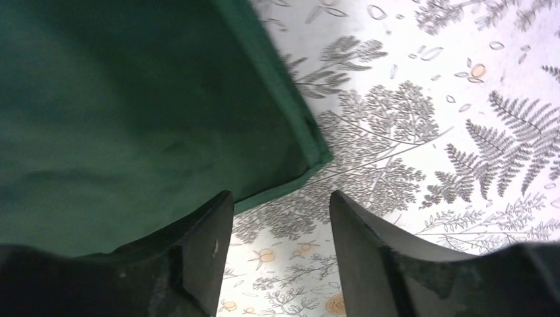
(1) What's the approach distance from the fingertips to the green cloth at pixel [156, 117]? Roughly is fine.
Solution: 0.03 meters
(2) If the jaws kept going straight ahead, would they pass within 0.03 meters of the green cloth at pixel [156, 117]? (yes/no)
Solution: no
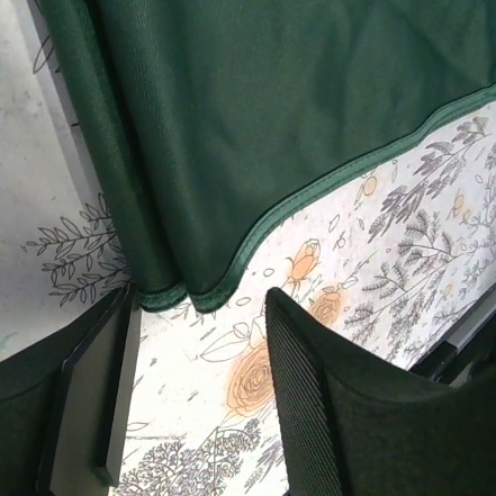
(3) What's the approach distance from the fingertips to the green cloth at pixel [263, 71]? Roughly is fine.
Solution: 0.05 meters
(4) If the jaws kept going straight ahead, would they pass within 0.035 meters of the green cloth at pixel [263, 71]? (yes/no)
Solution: no
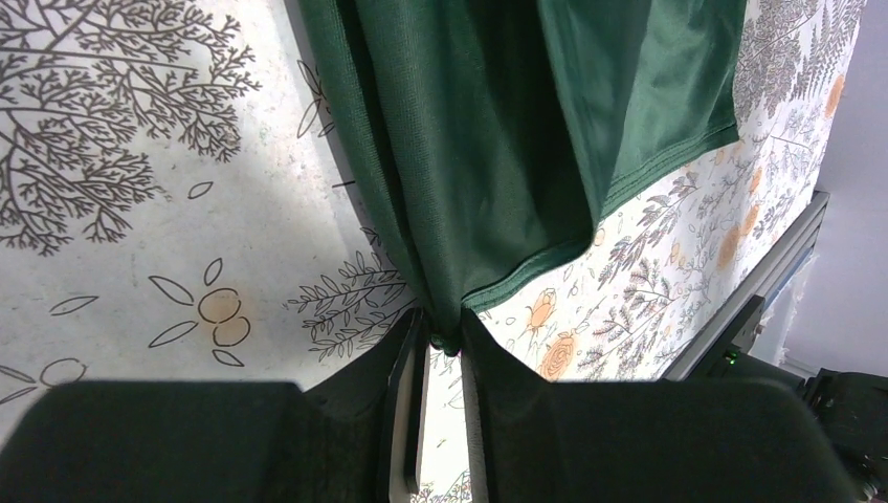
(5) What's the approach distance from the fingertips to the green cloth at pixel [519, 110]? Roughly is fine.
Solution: 0.05 meters
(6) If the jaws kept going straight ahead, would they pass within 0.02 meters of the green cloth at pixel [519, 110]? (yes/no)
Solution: no
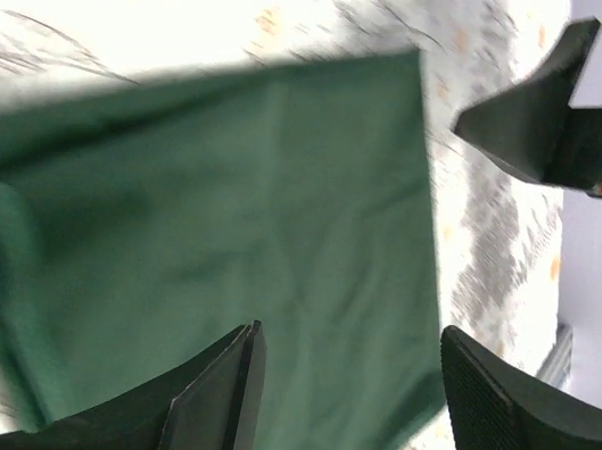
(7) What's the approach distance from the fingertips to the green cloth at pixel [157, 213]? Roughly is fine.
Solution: 0.04 meters
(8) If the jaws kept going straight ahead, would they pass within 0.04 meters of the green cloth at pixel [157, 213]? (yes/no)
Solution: no
